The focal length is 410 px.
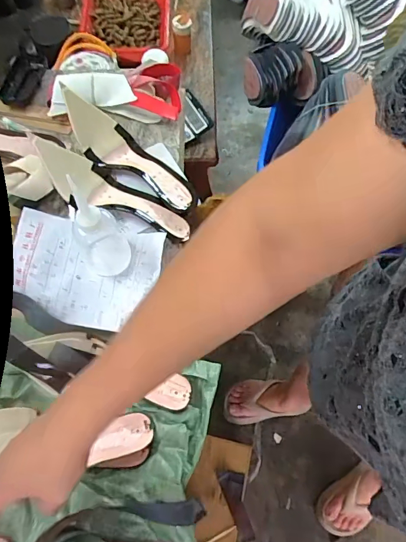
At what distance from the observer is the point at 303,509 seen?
1131mm

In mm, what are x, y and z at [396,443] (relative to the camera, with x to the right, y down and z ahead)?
(132, 118, 282)

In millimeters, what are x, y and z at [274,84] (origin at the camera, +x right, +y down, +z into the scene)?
(144, -377, 838)

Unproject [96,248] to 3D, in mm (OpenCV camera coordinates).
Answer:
(-151, -32, 585)

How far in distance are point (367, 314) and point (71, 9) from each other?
1271 mm

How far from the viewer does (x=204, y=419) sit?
55.8 centimetres

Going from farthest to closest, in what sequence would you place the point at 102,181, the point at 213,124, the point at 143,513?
1. the point at 213,124
2. the point at 102,181
3. the point at 143,513

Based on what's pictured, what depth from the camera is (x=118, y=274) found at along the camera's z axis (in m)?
0.582

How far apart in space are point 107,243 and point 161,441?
27.7 cm

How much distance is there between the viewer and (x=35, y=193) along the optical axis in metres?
0.596

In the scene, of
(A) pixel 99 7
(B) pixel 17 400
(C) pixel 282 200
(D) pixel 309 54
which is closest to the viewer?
(C) pixel 282 200

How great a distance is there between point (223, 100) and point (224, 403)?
116.1 cm

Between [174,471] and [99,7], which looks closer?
[174,471]

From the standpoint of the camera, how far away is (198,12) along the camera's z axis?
1151mm

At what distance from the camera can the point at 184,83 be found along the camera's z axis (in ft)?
3.634

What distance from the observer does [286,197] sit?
269 millimetres

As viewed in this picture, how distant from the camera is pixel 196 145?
3.290 ft

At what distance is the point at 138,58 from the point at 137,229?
66.7 cm

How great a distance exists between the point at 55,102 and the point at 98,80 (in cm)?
7.9

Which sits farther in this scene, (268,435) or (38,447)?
(268,435)

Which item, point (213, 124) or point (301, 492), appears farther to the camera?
point (301, 492)

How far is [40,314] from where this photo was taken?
0.544 meters

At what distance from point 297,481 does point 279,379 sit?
27.6cm
